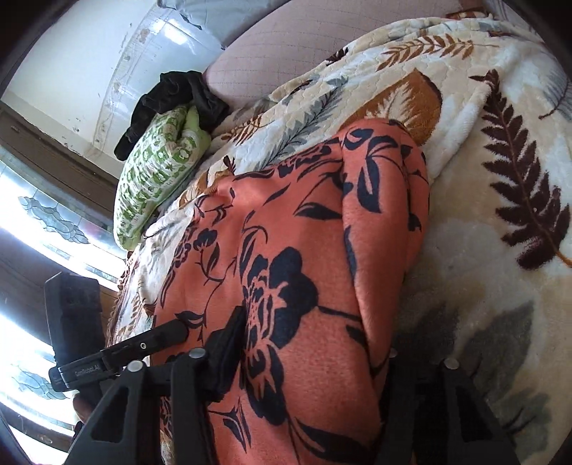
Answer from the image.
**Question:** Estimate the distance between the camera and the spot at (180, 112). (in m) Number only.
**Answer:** 0.468

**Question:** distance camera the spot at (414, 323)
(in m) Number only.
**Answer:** 0.097

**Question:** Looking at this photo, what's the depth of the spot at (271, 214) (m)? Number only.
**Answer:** 0.121

